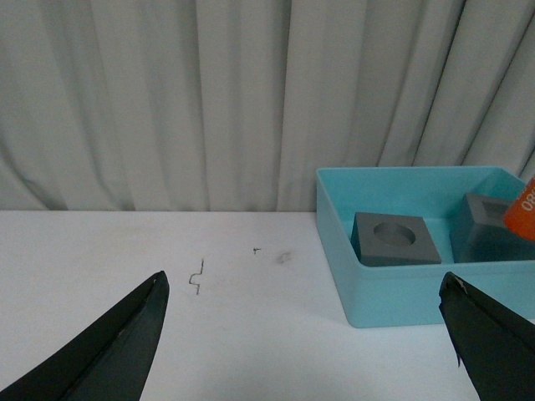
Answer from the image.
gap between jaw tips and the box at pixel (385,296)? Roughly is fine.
30 cm

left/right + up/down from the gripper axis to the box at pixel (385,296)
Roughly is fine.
12 cm right; 20 cm down

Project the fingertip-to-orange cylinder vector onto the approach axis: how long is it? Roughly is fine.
22 cm

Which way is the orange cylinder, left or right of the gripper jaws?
Right

